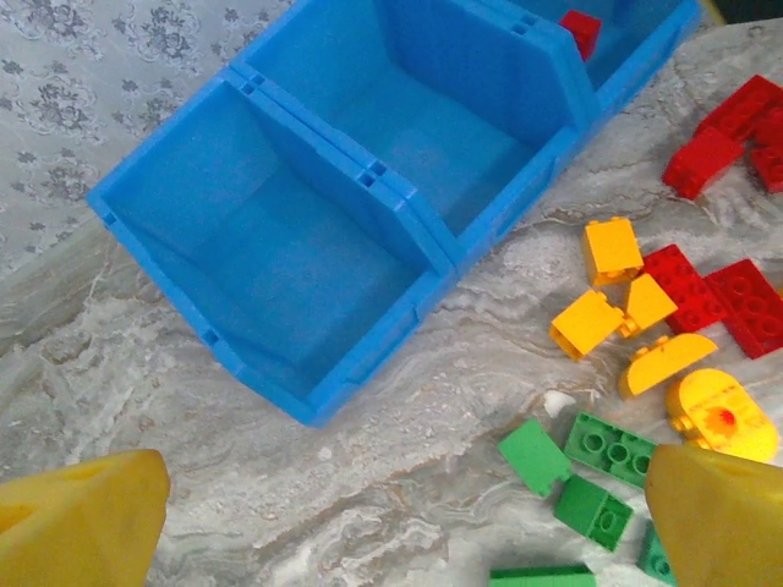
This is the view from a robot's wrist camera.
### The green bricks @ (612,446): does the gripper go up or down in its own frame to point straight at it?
Down.

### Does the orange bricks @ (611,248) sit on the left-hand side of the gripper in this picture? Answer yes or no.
No.

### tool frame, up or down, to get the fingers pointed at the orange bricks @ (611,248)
Down.

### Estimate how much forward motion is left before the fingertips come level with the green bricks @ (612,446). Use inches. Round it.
7 inches.

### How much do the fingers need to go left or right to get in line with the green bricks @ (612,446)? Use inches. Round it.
6 inches right.

